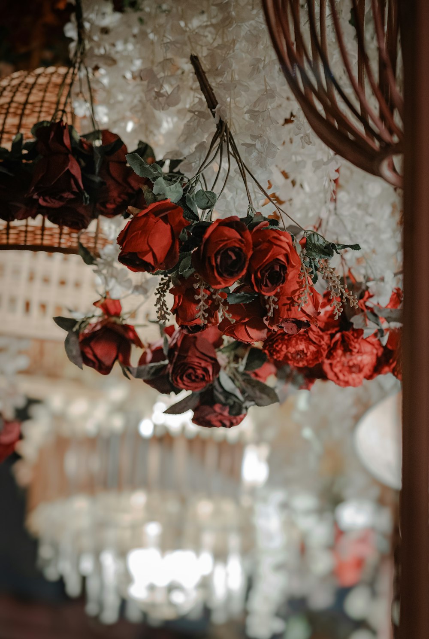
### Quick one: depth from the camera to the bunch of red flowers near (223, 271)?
About 0.75 m

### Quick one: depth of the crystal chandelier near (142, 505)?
About 2.24 m

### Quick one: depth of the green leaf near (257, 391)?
About 0.99 m

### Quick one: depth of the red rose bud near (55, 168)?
About 0.91 m

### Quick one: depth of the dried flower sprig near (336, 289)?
About 0.88 m

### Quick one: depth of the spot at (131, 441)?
About 2.32 m

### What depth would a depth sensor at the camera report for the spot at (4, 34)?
About 1.66 m

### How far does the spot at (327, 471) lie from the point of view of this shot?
About 2.27 m

